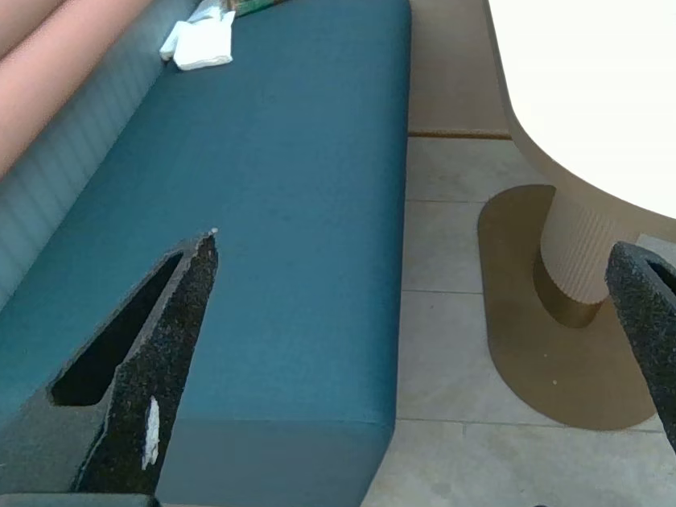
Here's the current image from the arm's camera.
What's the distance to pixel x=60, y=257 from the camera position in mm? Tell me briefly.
Looks like 745 millimetres.
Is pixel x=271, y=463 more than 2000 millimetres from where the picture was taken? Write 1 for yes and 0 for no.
0
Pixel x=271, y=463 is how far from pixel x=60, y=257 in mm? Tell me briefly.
Looks like 408 millimetres.
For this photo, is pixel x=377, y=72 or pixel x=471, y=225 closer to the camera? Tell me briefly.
Closer: pixel x=377, y=72
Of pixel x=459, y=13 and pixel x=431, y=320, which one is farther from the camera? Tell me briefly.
Pixel x=459, y=13 is more distant.
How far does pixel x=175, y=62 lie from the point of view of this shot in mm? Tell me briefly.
That's 1106 millimetres.
